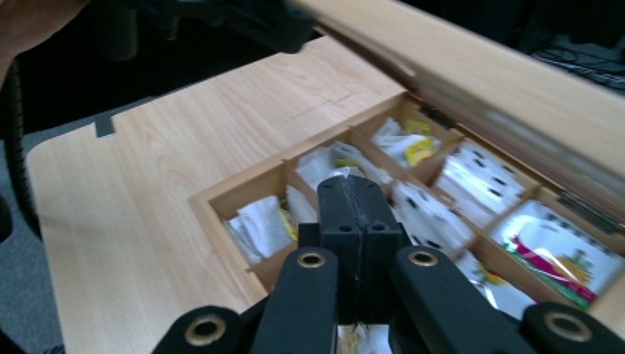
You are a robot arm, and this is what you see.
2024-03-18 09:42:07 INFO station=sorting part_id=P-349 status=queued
Prompt: Is the spot at (x=181, y=279) more distant from the camera than 20 inches? Return a boolean.
Response: False

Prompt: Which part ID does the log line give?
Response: P-349

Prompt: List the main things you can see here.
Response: Gripper, wooden box with lid, packets, hinges, part of a hand

Prompt: Give me the depth of the spot at (x=562, y=64). (in inches) Leave out the unit.
Response: 66.7

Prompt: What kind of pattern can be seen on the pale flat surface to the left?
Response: Light wood grain

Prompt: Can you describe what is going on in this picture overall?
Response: A black gripper reaches over an open wooden box whose compartments hold small white and colourful packets. The lid is raised on the right, and the box is next to a pale wooden surface. Part of a hand shows at the upper left, and the background is mostly dark.

Prompt: What's the camera depth reading for the white paper tea bag packet at (x=316, y=166)? (in inches) Leave out the unit.
Response: 11.5

